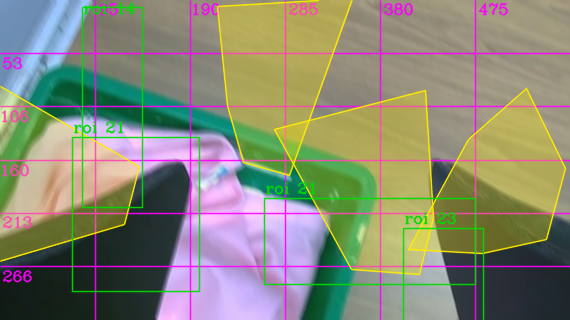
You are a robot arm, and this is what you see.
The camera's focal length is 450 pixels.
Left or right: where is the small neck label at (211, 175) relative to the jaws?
left

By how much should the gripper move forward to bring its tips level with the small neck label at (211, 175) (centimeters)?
8.8 centimeters

